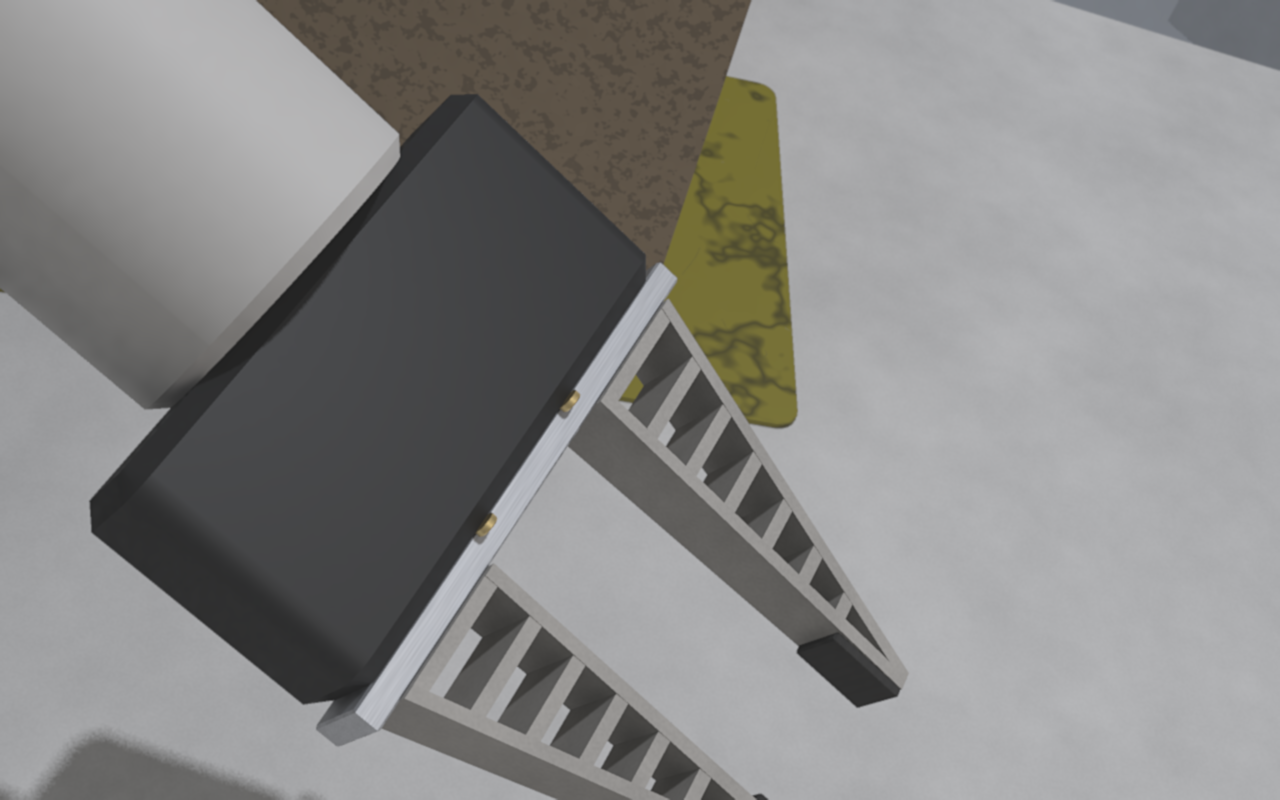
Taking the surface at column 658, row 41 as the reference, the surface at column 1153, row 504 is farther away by 12.3 cm.
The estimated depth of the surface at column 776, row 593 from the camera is 35.9 cm.
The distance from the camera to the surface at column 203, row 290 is 28.4 cm.
